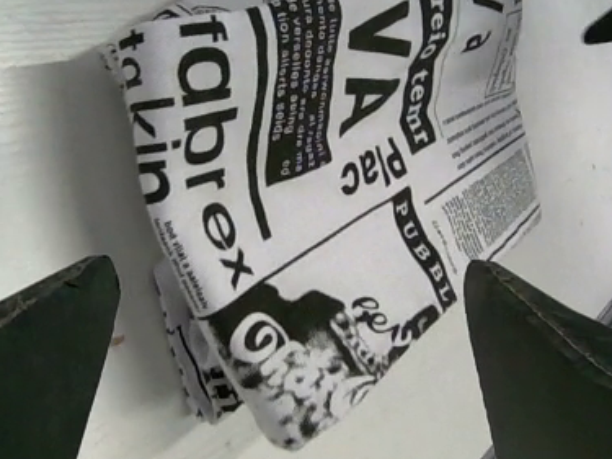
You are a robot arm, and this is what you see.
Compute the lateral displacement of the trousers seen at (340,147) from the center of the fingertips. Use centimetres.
right by 1.8 centimetres
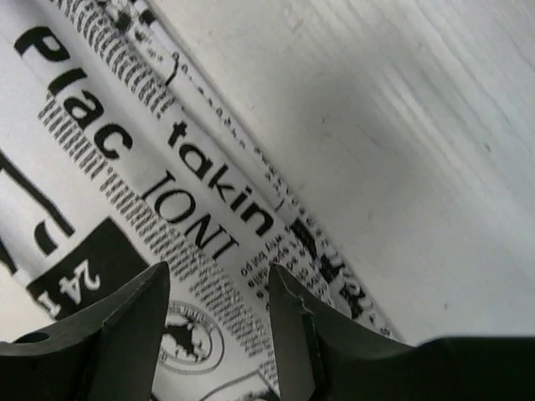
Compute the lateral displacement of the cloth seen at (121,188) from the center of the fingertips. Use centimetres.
left by 4.8 centimetres
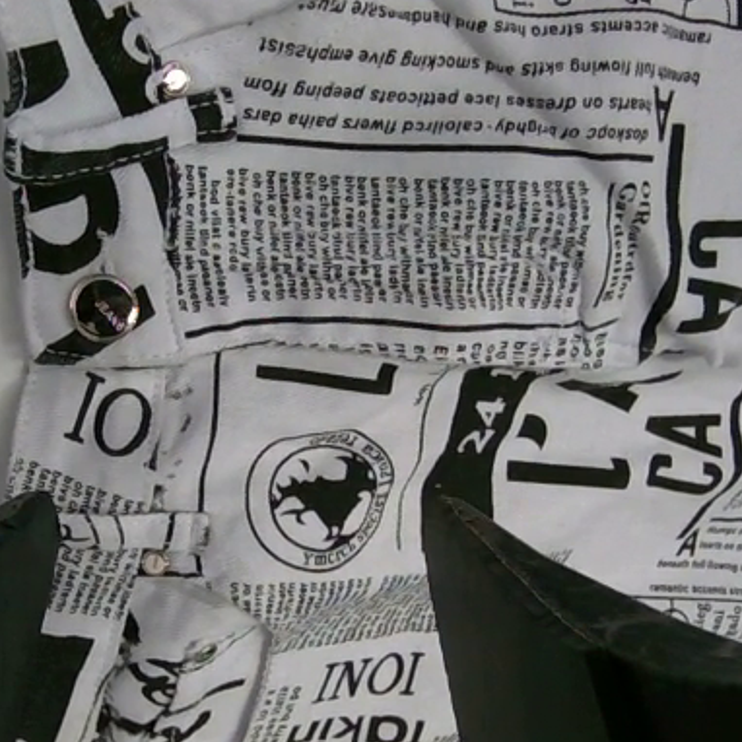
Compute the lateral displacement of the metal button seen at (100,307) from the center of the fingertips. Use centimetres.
left by 3.8 centimetres
